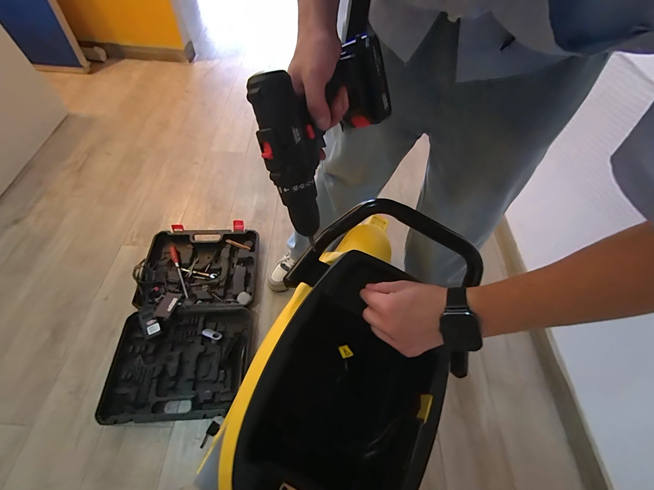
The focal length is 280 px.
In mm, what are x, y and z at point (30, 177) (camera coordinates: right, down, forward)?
(-1309, -296, 1241)

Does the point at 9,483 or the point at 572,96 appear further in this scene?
the point at 9,483

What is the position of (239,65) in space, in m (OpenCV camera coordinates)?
(-0.577, -1.186, 1.860)

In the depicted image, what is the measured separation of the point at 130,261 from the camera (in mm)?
1095

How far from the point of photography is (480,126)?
48.9 cm

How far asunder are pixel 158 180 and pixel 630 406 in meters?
1.859

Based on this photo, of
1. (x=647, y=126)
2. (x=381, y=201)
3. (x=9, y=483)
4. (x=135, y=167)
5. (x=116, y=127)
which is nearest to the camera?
(x=647, y=126)

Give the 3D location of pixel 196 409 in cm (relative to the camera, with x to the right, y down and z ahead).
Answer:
(-37.9, 47.7, 81.5)

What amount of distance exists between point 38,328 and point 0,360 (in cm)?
11.6

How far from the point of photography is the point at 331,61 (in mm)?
314

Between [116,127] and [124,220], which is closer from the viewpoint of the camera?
[124,220]

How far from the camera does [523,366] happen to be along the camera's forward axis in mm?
954

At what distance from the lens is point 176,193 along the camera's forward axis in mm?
1299

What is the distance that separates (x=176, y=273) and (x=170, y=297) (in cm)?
12.4

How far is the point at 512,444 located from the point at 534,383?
20.1 cm

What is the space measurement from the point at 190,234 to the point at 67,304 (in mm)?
464

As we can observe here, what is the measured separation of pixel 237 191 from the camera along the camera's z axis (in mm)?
1321

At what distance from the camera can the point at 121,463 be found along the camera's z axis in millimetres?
780

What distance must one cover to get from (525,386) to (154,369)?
1197mm

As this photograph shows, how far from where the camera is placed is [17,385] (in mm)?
831

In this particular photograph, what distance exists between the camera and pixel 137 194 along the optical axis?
129.0 cm

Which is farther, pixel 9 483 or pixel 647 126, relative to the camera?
pixel 9 483

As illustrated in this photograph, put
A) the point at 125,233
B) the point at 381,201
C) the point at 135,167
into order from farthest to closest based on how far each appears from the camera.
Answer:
the point at 135,167 > the point at 125,233 > the point at 381,201
